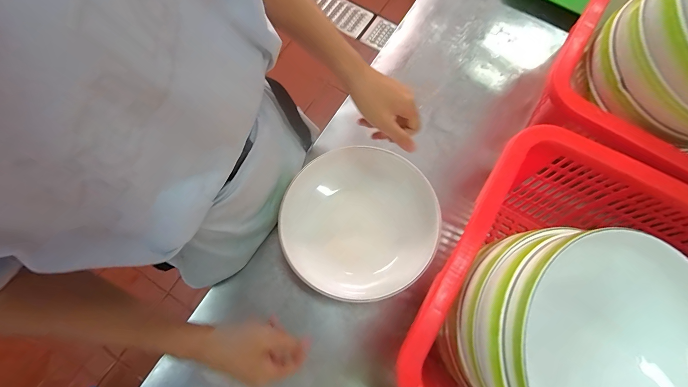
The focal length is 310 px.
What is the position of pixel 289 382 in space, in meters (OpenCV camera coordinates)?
(-0.093, 0.321, 0.531)

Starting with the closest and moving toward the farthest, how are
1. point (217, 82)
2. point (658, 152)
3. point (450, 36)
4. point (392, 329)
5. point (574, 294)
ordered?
point (217, 82)
point (574, 294)
point (658, 152)
point (392, 329)
point (450, 36)

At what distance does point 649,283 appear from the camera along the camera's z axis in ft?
1.128

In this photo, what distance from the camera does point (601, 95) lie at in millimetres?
489

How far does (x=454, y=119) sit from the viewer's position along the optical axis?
0.663m

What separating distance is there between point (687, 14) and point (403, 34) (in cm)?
46.3

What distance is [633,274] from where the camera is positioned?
1.159 ft

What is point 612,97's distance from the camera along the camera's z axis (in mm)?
474

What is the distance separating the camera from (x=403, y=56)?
0.692m

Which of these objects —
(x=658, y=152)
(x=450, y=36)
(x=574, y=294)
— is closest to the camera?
(x=574, y=294)

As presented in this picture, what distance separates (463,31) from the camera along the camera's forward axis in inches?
27.24

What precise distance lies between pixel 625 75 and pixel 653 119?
0.076 metres

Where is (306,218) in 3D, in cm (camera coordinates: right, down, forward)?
(-6.0, 3.9, 50.5)

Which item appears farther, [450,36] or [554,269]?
[450,36]

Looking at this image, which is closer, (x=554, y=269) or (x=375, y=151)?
(x=554, y=269)

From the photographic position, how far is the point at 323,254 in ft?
1.586

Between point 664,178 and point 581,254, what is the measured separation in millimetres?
159

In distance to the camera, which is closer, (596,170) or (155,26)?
(155,26)

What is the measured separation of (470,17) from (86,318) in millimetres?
870

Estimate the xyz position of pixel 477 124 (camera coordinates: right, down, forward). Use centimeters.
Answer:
(28.1, -14.5, 66.3)

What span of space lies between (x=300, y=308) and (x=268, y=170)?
25.3 centimetres

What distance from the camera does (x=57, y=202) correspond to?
232 mm

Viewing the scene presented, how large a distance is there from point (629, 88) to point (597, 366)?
1.228ft
